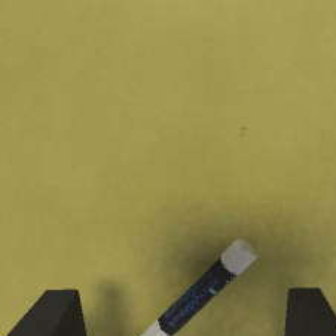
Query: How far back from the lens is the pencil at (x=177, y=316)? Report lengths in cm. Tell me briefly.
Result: Relative to the camera, the pencil at (x=177, y=316) sits at a depth of 14.7 cm.
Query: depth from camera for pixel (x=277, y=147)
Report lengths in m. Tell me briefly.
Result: Along the camera's viewing axis, pixel (x=277, y=147) is 0.134 m out.
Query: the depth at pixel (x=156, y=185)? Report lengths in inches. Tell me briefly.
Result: Relative to the camera, pixel (x=156, y=185) sits at a depth of 5.7 in.
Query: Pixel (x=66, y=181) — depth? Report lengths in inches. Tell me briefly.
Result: The camera is separated from pixel (x=66, y=181) by 5.9 in.
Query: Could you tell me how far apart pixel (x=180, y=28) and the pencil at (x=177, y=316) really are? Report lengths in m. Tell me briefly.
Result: The pencil at (x=177, y=316) lies at a distance from pixel (x=180, y=28) of about 0.103 m.
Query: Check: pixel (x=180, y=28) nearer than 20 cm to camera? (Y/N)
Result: Y.
